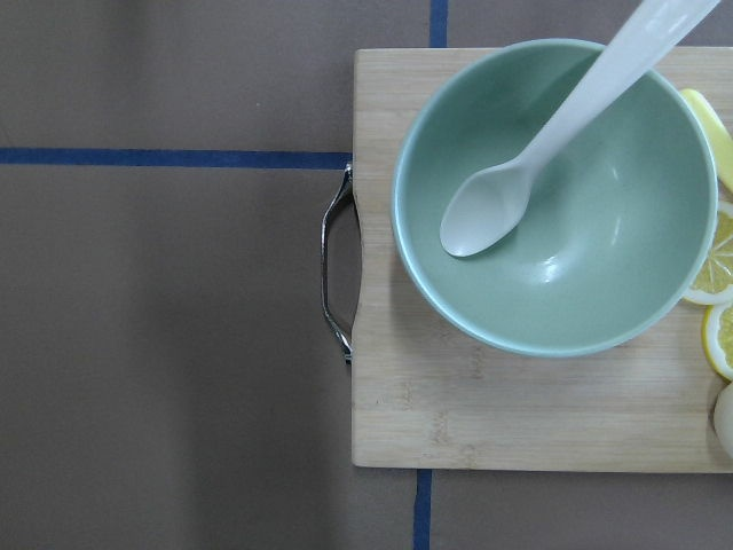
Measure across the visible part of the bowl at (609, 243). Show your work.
Physical size ~ 13.6 cm
Edge pixels: (410, 129), (697, 270)
Apparent size = sqrt((697 - 410)**2 + (270 - 129)**2) = 320 px
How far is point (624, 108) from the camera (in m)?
0.241
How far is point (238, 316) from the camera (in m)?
0.323
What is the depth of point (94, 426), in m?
0.330
